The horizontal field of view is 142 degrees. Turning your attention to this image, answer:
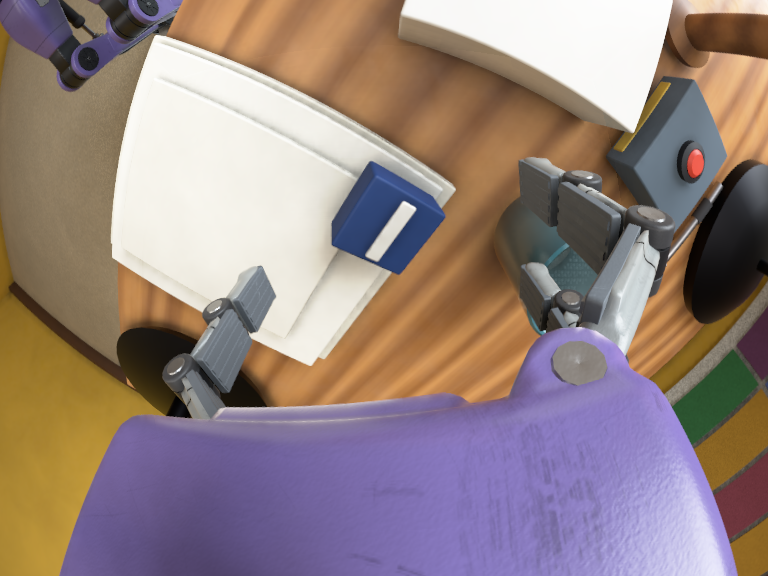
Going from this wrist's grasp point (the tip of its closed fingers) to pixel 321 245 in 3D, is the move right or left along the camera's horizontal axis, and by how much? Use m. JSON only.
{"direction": "left", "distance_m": 0.050}

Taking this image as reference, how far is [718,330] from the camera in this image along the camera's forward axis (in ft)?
3.651

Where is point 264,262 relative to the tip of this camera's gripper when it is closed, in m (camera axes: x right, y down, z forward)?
(-0.100, -0.006, 0.092)

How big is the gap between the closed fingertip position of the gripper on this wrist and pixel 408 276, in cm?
13.4

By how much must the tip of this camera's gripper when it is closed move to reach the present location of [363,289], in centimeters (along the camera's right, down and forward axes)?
(-2.0, 1.6, 11.3)

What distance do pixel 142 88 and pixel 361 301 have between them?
27.1 centimetres

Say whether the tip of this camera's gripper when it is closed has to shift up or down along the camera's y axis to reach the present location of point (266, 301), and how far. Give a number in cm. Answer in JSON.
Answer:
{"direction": "down", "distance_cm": 2.2}

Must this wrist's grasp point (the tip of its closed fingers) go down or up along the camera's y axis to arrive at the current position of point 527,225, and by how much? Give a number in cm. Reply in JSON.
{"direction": "up", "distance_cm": 2.9}

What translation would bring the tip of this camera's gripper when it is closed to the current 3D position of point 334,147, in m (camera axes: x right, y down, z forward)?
(-0.036, -0.081, 0.047)

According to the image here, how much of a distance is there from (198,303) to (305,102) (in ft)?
0.711

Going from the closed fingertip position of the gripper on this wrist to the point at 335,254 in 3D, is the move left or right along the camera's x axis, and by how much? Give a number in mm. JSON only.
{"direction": "left", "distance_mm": 40}

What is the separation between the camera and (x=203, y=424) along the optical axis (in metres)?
0.036

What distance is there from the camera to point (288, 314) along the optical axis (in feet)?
0.880

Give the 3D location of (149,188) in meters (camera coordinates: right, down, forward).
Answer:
(-0.197, -0.083, 0.197)

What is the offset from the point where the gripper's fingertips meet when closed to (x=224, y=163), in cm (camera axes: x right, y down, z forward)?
(-11.8, -7.5, 4.4)

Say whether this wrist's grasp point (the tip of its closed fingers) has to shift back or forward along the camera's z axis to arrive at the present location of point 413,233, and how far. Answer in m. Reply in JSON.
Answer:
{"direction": "forward", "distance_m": 0.047}

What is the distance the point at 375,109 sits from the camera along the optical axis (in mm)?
198

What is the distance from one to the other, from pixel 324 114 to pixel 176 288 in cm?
22.1

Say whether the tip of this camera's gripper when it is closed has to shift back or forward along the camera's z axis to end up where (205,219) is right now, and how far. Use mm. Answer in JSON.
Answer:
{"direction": "forward", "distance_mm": 69}

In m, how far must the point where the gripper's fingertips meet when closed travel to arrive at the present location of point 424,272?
0.134
